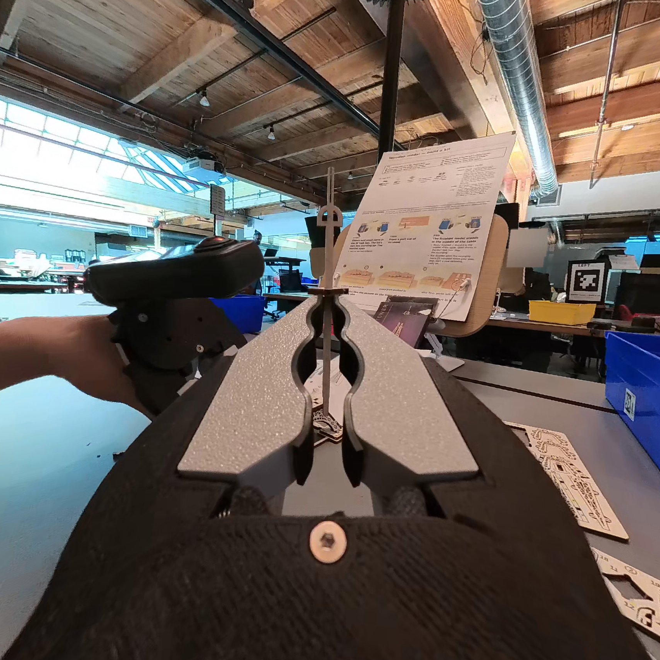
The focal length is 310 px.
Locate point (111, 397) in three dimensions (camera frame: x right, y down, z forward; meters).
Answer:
(-0.153, 0.047, 0.219)

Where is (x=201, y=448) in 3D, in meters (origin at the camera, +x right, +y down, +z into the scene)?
(-0.028, 0.026, 0.068)

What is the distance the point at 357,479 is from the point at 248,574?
0.118 ft

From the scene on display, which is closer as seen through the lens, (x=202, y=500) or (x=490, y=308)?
(x=202, y=500)

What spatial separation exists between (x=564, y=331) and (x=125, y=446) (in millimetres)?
1693

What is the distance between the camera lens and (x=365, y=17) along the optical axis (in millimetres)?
2997

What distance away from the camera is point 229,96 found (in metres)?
4.44

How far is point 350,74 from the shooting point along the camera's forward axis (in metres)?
3.55

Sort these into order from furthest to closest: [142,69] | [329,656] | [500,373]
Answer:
1. [142,69]
2. [500,373]
3. [329,656]

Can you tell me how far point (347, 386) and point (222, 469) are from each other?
34.1 centimetres

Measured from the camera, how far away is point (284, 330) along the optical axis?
105mm

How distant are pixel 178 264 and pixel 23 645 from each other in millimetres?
150

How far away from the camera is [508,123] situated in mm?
3788

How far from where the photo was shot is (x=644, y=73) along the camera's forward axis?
3598 millimetres

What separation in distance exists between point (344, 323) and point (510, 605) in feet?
0.27

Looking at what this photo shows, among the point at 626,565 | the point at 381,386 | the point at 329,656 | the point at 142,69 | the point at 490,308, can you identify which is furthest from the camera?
the point at 142,69

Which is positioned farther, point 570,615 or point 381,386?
point 381,386

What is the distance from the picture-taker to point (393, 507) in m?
0.06

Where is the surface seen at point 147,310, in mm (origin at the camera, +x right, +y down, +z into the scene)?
(-120, -13, 203)

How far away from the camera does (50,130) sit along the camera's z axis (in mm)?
4564

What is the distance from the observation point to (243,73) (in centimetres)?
393.3

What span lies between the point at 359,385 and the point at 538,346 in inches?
78.70

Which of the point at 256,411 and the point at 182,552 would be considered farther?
the point at 256,411
